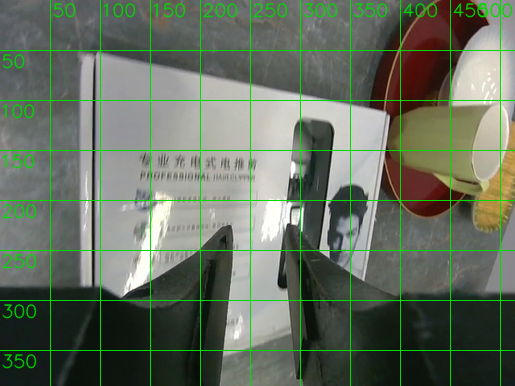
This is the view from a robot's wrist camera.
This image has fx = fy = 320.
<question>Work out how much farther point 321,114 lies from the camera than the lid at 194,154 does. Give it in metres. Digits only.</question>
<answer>0.055</answer>
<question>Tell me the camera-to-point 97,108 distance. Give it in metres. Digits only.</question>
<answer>0.175</answer>
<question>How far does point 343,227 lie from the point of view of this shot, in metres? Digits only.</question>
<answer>0.307</answer>
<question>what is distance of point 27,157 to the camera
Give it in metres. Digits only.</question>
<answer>0.211</answer>
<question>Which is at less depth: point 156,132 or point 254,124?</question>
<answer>point 156,132</answer>
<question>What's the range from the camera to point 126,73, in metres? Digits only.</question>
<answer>0.180</answer>
